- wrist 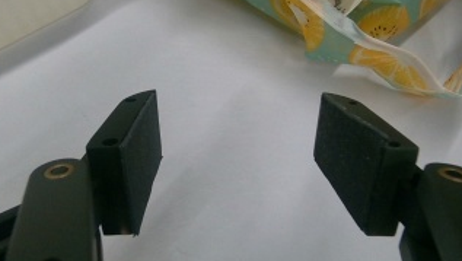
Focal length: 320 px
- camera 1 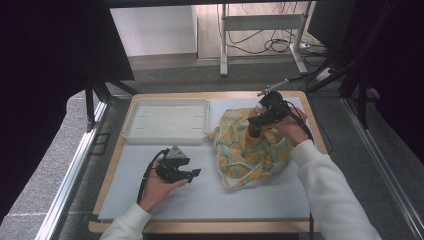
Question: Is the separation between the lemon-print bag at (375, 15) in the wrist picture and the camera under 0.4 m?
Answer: Yes.

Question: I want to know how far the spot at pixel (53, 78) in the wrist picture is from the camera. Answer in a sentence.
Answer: The spot at pixel (53, 78) in the wrist picture is at a depth of 0.158 m.

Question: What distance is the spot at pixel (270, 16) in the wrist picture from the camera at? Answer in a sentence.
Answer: Relative to the camera, the spot at pixel (270, 16) in the wrist picture sits at a depth of 0.202 m.

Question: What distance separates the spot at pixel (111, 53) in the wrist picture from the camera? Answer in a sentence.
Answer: The z-distance from the camera to the spot at pixel (111, 53) in the wrist picture is 0.171 m.

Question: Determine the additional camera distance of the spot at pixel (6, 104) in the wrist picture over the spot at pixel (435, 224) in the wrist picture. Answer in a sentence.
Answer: Relative to the spot at pixel (435, 224) in the wrist picture, the spot at pixel (6, 104) in the wrist picture is further back by 0.085 m.

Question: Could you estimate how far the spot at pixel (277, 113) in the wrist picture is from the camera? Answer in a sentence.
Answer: Relative to the camera, the spot at pixel (277, 113) in the wrist picture sits at a depth of 0.172 m.

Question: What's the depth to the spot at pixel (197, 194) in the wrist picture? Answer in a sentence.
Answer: The spot at pixel (197, 194) in the wrist picture appears at a camera distance of 0.145 m.

